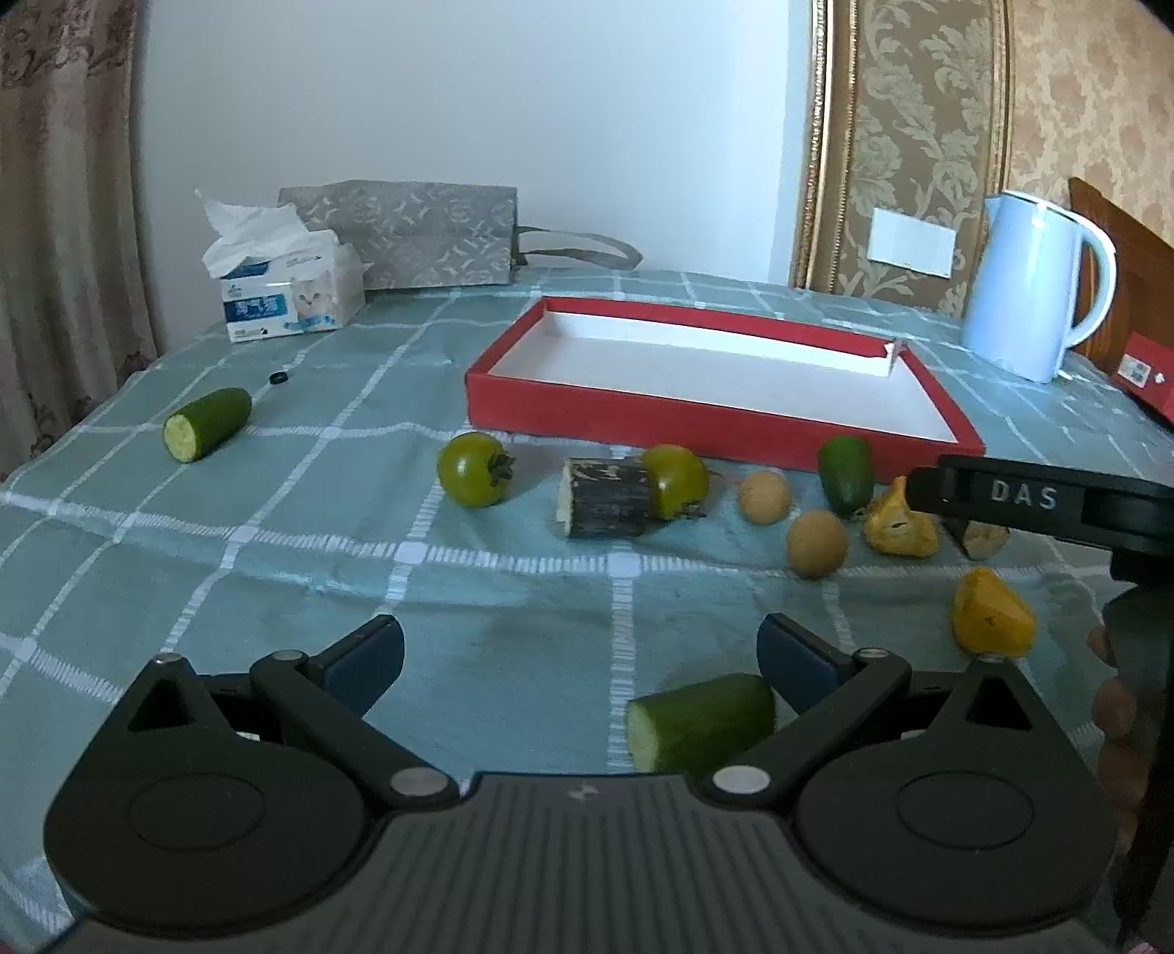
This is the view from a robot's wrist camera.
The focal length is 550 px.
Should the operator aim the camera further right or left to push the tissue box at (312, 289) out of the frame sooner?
right
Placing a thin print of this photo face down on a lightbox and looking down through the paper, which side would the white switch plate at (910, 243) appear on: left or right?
left
